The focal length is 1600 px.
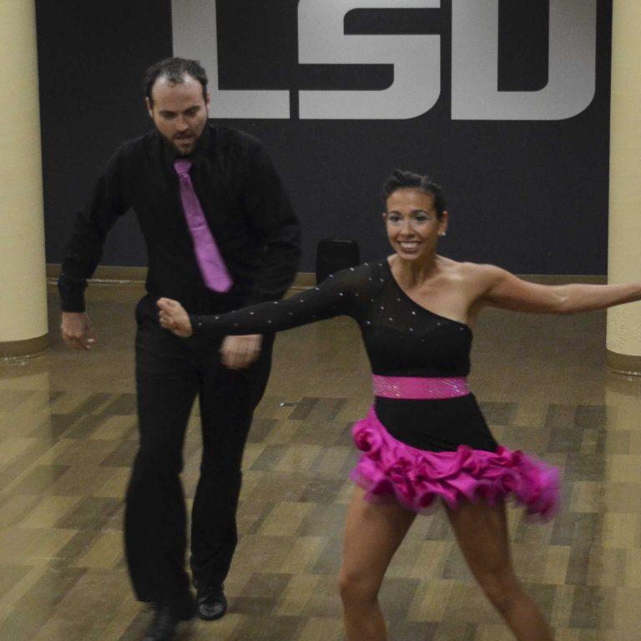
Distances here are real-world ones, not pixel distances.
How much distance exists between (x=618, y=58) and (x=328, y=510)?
3.03 m

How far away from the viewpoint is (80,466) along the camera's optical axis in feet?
21.8

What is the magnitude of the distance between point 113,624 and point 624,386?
3.64 m

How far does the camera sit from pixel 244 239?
484 cm

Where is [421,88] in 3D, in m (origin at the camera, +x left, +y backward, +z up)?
(-0.63, -9.96, 1.44)

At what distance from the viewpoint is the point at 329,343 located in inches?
350

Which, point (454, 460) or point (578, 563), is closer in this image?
point (454, 460)

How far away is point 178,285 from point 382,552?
1.26 meters

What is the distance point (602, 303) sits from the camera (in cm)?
396

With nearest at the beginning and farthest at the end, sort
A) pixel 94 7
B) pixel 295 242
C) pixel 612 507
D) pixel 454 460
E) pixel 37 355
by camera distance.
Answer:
pixel 454 460 → pixel 295 242 → pixel 612 507 → pixel 37 355 → pixel 94 7

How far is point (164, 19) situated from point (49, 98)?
3.02 feet

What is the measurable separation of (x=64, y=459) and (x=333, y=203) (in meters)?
3.94

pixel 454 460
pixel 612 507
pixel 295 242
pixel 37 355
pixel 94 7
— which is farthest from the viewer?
pixel 94 7

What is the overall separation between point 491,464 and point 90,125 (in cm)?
696

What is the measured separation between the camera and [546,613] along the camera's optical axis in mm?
5048

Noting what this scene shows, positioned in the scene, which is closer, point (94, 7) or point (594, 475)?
point (594, 475)

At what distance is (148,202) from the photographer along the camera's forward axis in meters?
4.81

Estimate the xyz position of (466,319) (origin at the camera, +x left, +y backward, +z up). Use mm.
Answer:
(-362, -3946, 3)

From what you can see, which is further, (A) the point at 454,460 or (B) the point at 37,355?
(B) the point at 37,355

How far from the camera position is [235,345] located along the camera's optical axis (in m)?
4.43

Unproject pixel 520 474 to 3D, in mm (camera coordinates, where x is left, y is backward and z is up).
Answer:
(-492, -3917, -379)

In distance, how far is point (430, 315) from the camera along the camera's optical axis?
3.92 metres

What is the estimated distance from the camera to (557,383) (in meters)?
7.96
